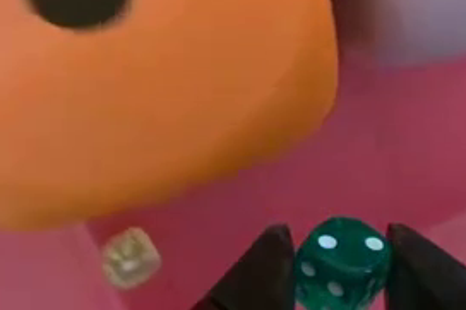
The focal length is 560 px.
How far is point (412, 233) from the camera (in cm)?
10.0
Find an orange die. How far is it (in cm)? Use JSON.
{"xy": [72, 23], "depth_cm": 8.2}
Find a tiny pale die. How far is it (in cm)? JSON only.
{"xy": [131, 257], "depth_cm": 16.1}
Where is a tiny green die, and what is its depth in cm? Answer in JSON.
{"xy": [343, 276], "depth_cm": 9.5}
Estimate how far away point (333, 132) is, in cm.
17.2
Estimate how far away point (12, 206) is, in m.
0.09
